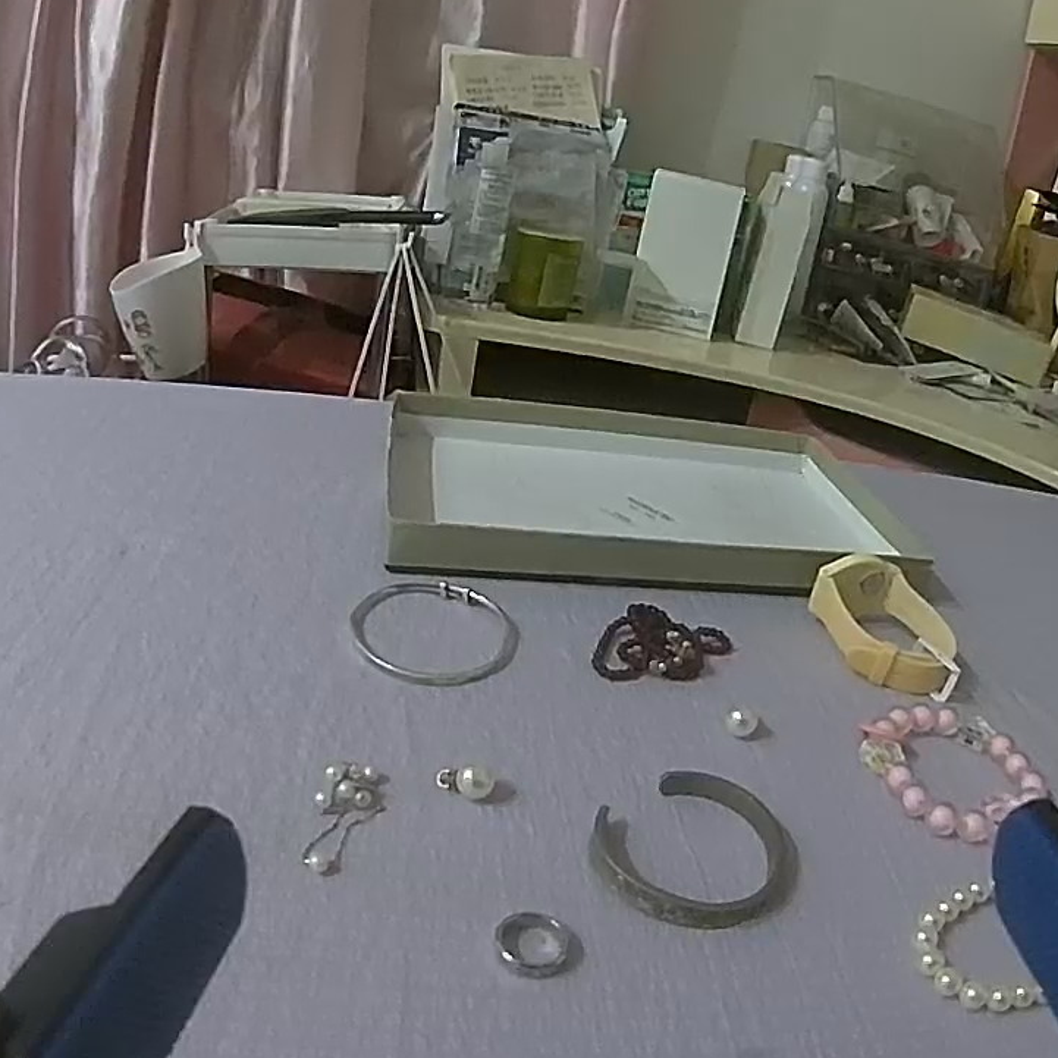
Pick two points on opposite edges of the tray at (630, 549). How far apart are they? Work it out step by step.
Physical span ≈ 30.7 cm
Opposite edges: (386, 483), (888, 510)
Span in pixels = √((888 - 386)² + (510 - 483)²) = 503 px
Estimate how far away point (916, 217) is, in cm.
124.0
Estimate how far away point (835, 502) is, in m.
0.596
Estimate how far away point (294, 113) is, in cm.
102.6
